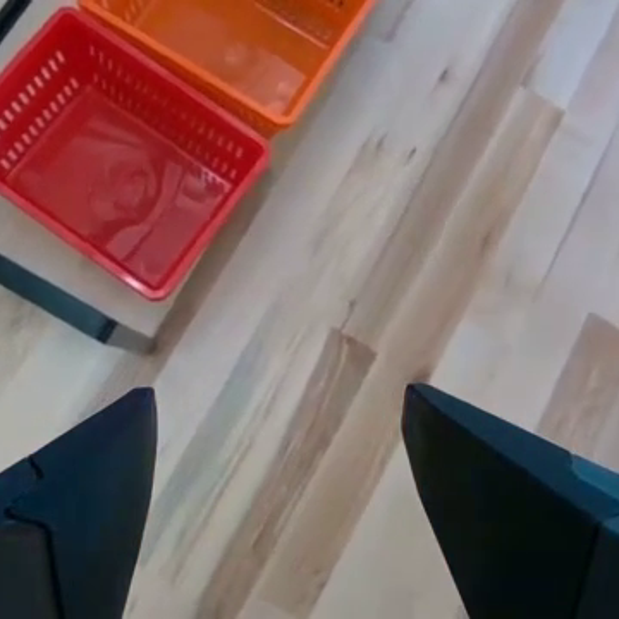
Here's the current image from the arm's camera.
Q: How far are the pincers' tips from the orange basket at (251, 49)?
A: 14.1 inches
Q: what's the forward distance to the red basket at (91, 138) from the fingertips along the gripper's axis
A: 11.8 inches
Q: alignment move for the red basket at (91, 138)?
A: left 4.1 inches, up 1.6 inches
